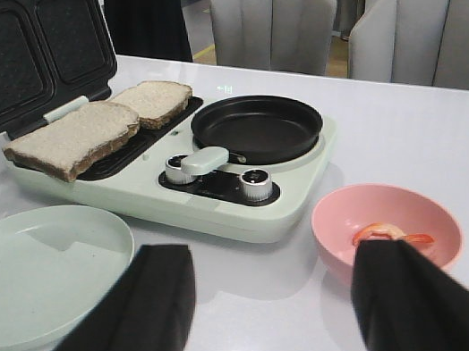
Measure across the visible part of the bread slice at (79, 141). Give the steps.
Actual span ≈ 13.4 cm
Opposite edges: (29, 167), (136, 113)
Span in pixels = √((136 - 29)² + (167 - 113)²) = 120 px
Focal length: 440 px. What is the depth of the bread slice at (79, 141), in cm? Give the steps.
Distance = focal length × actual span / span in pixels = 440 × 13.4 / 120 = 49.1 cm
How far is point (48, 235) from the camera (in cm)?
47.3
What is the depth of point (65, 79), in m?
0.609
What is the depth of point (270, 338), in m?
0.368
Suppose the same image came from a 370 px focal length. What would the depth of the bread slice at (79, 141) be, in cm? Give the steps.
Distance = focal length × actual span / span in pixels = 370 × 13.4 / 120 = 41.3 cm
